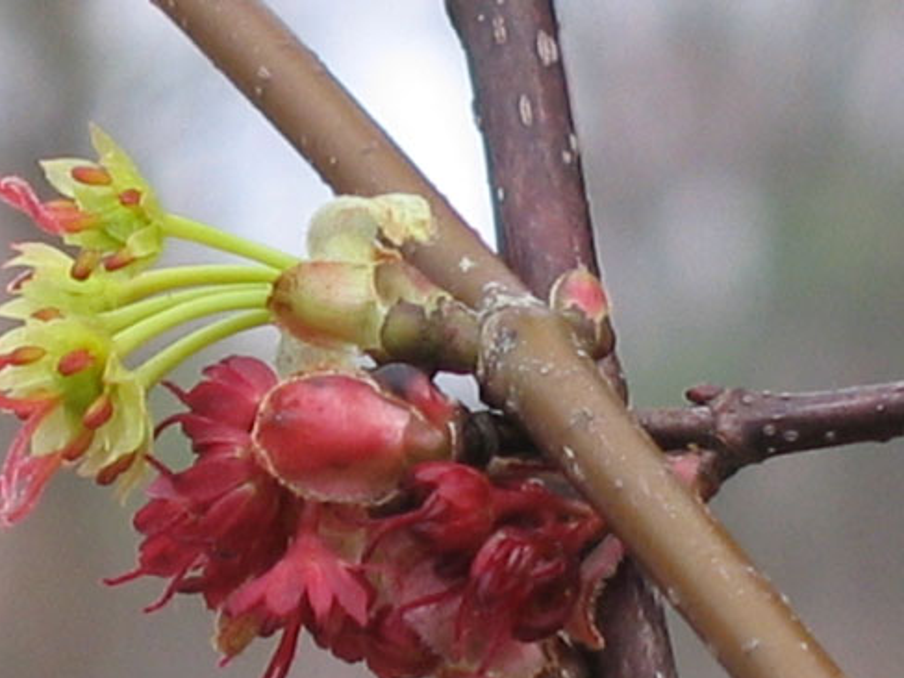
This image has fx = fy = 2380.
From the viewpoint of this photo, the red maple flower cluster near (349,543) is 2 in away.
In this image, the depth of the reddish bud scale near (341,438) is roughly 2 in.
